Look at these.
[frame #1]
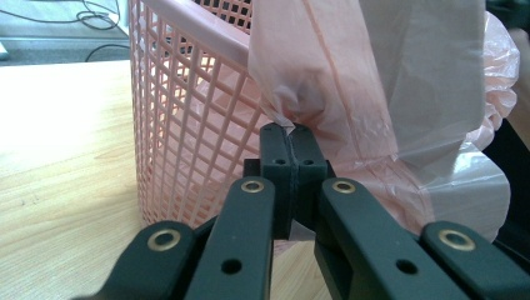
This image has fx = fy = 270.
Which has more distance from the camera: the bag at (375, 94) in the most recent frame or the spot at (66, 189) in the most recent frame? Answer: spot at (66, 189) in the most recent frame
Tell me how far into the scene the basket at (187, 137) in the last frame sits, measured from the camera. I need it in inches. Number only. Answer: 6.6
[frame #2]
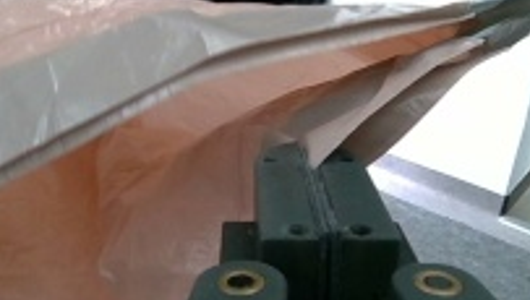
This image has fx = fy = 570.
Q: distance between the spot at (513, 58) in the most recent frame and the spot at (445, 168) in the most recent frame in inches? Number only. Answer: 16.9
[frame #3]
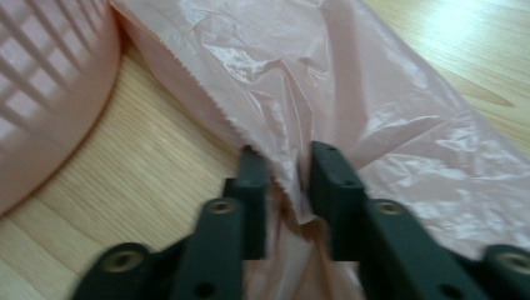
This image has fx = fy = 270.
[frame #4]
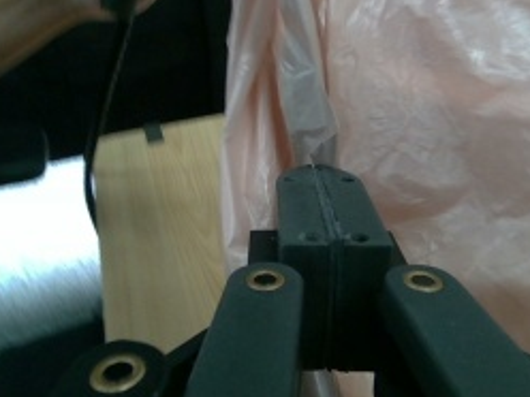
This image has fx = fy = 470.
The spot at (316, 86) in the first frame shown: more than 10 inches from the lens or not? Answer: no
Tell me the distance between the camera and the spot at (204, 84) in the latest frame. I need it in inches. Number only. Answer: 52.2
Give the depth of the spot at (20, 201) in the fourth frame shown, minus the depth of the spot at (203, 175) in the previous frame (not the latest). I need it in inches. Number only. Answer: 48.7
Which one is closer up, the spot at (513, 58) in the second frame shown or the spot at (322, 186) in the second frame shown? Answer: spot at (322, 186) in the second frame shown
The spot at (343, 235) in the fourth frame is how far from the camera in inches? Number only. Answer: 3.3
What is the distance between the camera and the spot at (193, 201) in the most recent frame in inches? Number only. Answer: 18.9
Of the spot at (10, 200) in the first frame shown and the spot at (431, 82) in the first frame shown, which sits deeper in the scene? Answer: spot at (10, 200) in the first frame shown
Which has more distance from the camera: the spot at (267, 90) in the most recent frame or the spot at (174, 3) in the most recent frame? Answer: spot at (174, 3) in the most recent frame
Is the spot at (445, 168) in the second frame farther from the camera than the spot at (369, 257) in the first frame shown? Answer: yes
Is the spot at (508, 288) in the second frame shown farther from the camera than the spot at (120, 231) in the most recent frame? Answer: yes
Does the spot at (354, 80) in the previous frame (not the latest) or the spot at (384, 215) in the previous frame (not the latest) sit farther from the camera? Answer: spot at (354, 80) in the previous frame (not the latest)
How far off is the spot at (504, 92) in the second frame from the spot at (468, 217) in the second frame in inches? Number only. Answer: 16.0
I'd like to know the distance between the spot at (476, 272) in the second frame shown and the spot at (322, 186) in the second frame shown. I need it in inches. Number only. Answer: 64.1
